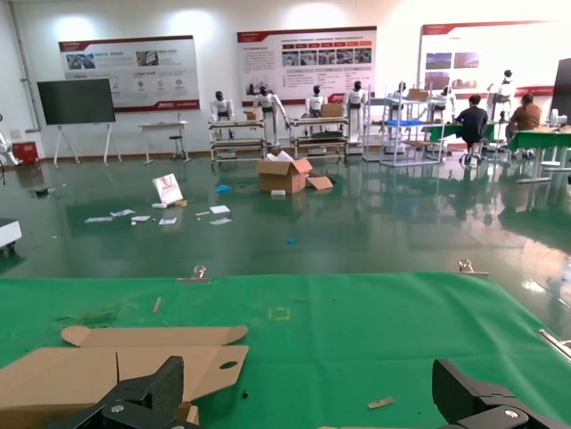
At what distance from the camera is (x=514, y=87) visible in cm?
611.8

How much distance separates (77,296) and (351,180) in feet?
16.39

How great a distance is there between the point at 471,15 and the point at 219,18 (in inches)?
176.83

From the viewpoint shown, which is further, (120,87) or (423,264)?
(120,87)

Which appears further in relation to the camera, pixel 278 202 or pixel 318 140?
pixel 318 140

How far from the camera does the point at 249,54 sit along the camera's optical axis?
6.51 metres

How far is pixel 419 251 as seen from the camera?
3055 mm

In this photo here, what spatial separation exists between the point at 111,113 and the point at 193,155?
5.338ft

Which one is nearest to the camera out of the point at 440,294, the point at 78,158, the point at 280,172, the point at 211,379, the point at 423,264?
the point at 211,379

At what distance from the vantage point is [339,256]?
2976 mm

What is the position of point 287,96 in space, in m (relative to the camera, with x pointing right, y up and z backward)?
(0.005, 2.355, -6.836)

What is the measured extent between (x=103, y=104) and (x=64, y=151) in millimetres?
1273

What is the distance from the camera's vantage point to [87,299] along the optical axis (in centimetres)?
69.6

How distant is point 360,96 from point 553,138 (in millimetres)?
3583

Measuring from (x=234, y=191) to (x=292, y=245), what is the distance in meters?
1.98

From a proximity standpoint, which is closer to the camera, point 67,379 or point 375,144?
point 67,379

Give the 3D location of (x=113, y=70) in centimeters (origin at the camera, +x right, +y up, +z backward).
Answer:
(-310.7, 261.7, -619.7)

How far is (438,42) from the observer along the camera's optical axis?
6109 mm

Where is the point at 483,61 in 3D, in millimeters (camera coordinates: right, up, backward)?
(3439, 2728, -6079)

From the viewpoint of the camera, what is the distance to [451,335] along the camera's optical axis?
551mm

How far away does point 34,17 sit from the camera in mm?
5839

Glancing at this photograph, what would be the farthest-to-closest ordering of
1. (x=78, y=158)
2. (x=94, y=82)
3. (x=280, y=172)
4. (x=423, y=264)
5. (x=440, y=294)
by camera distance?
(x=78, y=158)
(x=94, y=82)
(x=280, y=172)
(x=423, y=264)
(x=440, y=294)

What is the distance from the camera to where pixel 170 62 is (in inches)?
248.64
